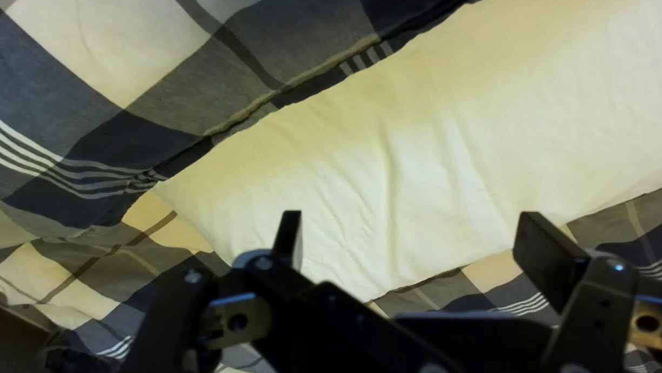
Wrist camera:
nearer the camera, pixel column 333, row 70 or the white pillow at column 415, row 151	pixel column 333, row 70
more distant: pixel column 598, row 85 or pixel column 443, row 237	pixel column 443, row 237
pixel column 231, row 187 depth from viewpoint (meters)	0.415
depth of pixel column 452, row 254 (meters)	0.471
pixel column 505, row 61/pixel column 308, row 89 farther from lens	pixel column 505, row 61
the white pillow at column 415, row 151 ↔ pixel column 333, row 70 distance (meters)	0.145
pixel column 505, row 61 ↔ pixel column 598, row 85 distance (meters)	0.084
